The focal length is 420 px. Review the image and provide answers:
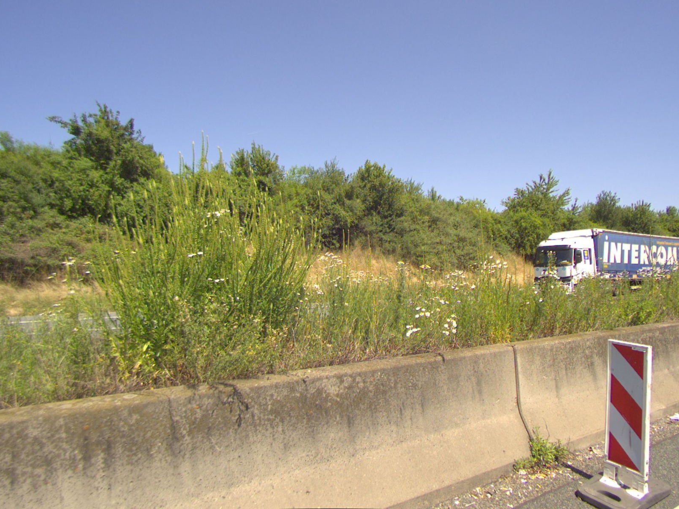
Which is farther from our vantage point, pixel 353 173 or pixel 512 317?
pixel 353 173

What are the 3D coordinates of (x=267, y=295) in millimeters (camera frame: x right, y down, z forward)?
(-507, 281, 2942)

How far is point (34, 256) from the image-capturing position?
63.1 feet

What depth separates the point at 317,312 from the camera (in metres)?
3.48

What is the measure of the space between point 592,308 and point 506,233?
40.1 metres

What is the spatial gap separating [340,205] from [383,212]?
461 cm

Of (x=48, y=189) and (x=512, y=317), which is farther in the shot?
(x=48, y=189)

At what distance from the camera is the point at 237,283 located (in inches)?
102

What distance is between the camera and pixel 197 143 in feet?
9.84

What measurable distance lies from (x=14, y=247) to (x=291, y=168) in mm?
18037

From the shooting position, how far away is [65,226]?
22.0 m

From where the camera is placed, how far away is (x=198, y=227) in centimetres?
299

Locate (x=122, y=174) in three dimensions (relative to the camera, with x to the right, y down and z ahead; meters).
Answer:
(-12.80, -4.56, 24.53)

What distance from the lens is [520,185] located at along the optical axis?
47.0 metres

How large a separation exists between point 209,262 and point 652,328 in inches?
183

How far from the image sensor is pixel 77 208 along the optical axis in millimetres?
23105

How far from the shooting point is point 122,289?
236 centimetres

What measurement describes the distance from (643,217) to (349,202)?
46.7 metres

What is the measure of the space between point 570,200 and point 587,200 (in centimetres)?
1155

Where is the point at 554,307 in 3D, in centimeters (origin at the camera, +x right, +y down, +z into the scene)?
(216, 52, 424)

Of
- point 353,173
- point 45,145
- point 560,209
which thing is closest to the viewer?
point 45,145

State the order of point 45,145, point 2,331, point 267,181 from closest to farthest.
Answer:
point 2,331, point 45,145, point 267,181

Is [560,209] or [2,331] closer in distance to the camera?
[2,331]
